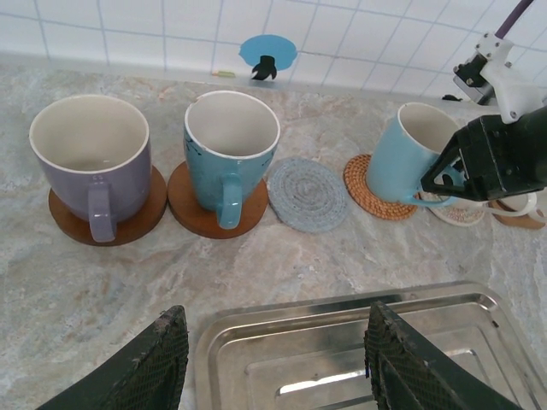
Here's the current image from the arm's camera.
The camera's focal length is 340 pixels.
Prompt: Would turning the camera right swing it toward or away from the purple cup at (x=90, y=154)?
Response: away from

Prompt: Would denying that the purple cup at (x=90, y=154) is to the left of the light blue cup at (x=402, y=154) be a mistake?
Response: yes

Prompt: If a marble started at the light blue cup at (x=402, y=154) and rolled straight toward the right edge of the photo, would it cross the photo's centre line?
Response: no

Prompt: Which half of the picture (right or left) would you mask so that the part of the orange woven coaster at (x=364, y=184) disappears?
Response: right

